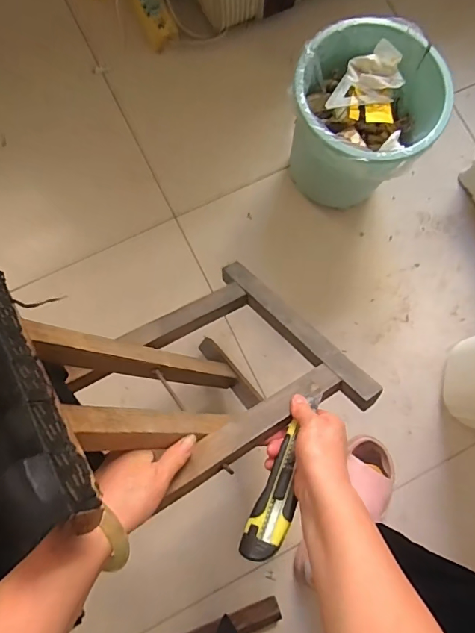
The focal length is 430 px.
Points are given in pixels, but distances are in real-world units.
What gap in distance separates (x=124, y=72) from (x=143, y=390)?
0.62 m

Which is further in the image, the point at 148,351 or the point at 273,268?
the point at 273,268

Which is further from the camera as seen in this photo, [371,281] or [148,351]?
[371,281]

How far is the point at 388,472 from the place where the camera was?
704 mm

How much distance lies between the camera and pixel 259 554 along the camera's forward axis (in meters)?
0.41

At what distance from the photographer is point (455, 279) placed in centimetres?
79.4

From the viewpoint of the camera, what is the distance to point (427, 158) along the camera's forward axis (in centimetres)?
82.3

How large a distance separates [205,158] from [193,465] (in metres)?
0.60

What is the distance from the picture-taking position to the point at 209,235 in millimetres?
785

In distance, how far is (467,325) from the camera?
0.77 m

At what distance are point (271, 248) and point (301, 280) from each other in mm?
79

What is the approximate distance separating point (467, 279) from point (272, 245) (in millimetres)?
368

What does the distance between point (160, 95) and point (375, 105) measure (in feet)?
1.40

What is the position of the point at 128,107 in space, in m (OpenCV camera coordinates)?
(-0.209, -0.403, 0.822)

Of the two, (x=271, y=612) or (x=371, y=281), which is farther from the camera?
(x=371, y=281)

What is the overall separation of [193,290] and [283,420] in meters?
0.36

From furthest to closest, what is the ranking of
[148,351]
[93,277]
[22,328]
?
[93,277] → [148,351] → [22,328]

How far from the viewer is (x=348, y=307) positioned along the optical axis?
0.77 metres

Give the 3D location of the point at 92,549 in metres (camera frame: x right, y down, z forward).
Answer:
(-0.108, 0.174, 0.319)

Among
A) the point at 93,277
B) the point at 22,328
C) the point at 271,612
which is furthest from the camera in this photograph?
the point at 93,277

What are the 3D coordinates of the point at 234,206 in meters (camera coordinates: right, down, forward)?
(-0.005, -0.207, 0.801)

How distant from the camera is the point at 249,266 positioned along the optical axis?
78.0cm

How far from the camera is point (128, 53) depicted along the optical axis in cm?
84.3
